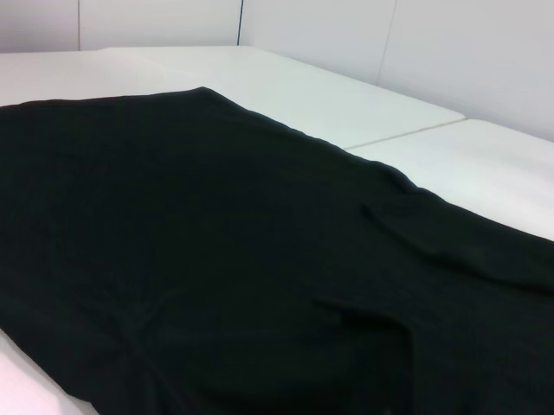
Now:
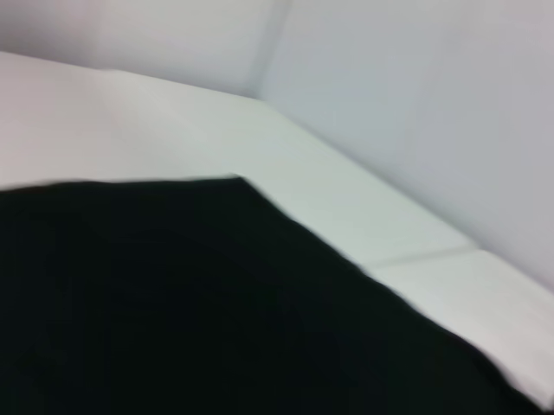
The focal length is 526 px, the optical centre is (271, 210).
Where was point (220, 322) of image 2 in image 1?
[232, 197]
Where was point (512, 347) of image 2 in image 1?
[516, 182]
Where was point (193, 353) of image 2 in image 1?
[211, 217]
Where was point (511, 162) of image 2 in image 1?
[496, 29]
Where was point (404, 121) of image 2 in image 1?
[390, 22]
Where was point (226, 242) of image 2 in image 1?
[232, 148]
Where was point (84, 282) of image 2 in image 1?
[114, 187]
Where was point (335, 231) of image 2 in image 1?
[336, 128]
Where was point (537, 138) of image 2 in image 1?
out of view
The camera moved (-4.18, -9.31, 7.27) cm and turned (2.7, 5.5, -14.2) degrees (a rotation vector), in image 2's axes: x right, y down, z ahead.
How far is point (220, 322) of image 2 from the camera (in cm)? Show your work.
In image 1: (232, 197)
Lens distortion: small
With the camera's turn undone = (232, 197) rotated by (-2.7, -5.5, 14.2) degrees = (183, 206)
Disparity in y = 206 - 322 = -116 px
Pixels from centre = 206 - 210 = -4 px
Depth = (focal length * move down - pixels from centre * move ahead) / disparity = (526 * (-9.31) - (-4) * 7.27) / (-116) = (-4897.06 - (-29.08)) / (-116) = -4867.98 / (-116) = 42.0 cm
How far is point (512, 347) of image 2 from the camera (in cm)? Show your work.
In image 1: (516, 182)
Lens distortion: small
With the camera's turn undone = (516, 182) rotated by (-2.7, -5.5, 14.2) degrees = (454, 260)
Disparity in y = 260 - 347 = -87 px
Pixels from centre = 260 - 210 = 50 px
Depth = (focal length * move down - pixels from centre * move ahead) / disparity = (526 * (-9.31) - 50 * 7.27) / (-87) = (-4897.06 - 363.5) / (-87) = -5260.56 / (-87) = 60.5 cm
